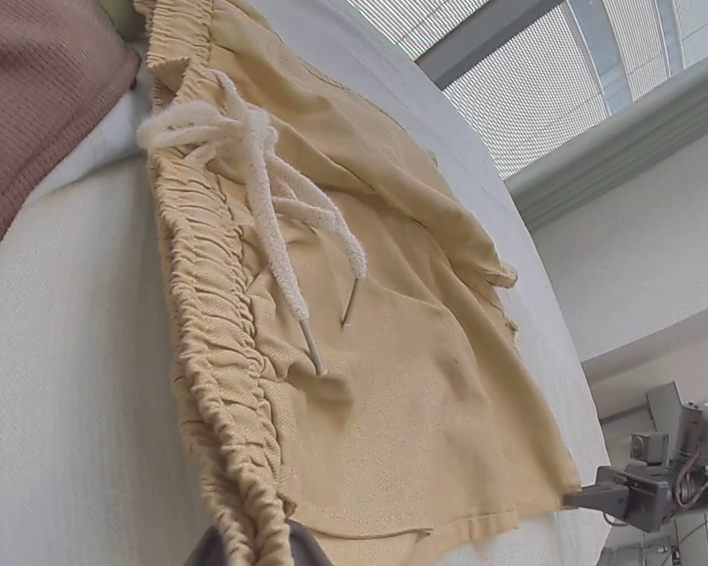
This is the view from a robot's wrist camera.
Prompt: Give me the depth of pixel x=103, y=130. Roughly is fine.
Response: 124 mm.

Prompt: Please verify whether the lens is less than 200 mm from pixel x=166, y=138. Write 1 for yes and 0 for no.
Response: 1

Prompt: How far do you reckon pixel x=424, y=489 is from pixel x=404, y=71? Roughly is fine.
Response: 954 mm.

Prompt: Give the depth of pixel x=123, y=73 relative to the camera. Roughly is fine.
Response: 136 mm.

Prompt: Quick one: how much further out is pixel x=404, y=71 than pixel x=178, y=66? Roughly is fine.
Response: 780 mm.

Prompt: What's the camera's distance to pixel x=424, y=489? Roughly is fine.
Response: 186 mm.

Prompt: Tell me the distance between pixel x=103, y=130 and pixel x=123, y=73. Roughly is fine.
Response: 34 mm.

Prompt: What's the distance from my viewpoint to pixel x=124, y=462? Roughly is fine.
Response: 93 mm.

